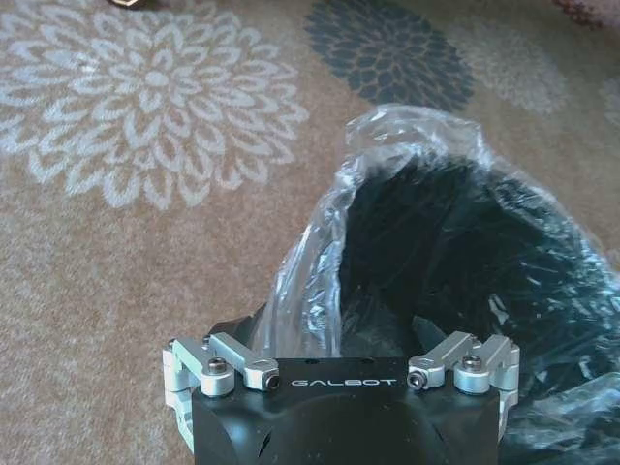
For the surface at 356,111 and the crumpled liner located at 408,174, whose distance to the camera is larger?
The surface at 356,111

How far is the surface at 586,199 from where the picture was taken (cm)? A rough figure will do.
73 centimetres

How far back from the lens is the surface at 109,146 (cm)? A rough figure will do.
47 centimetres

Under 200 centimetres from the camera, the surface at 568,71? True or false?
True

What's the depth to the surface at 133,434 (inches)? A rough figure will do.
14 inches

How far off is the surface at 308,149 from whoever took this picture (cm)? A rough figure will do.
57 centimetres

